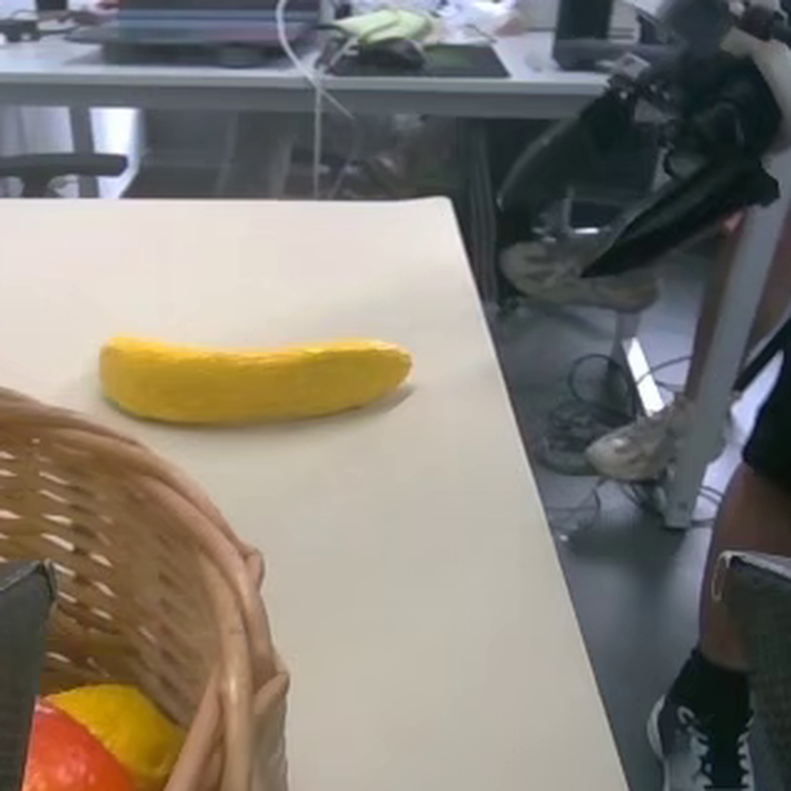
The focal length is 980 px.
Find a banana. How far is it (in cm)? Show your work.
Location: (159, 380)
Endpoints: (102, 380), (400, 383)
Apparent span = √((400 − 102)² + (383 − 380)²) = 298 px
Physical span ≈ 13.6 cm
Depth = focal length × physical span ÷ apparent span = 980 × 13.6 ÷ 298 = 44.7 cm
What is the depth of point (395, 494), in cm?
39.6
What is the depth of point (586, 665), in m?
0.314
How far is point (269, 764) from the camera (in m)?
0.164
